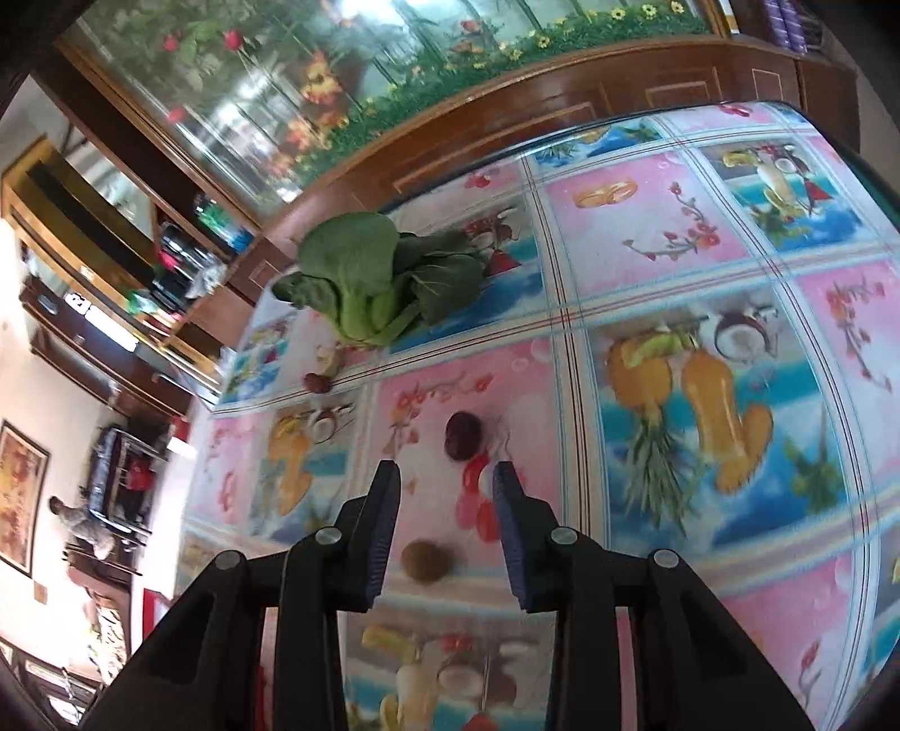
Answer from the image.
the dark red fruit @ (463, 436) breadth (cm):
2.1
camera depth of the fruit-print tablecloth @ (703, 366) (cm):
13.2
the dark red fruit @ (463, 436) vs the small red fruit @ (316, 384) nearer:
dark red fruit
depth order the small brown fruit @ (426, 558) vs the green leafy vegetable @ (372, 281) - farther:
green leafy vegetable
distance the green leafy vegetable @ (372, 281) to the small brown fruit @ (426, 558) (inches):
6.5
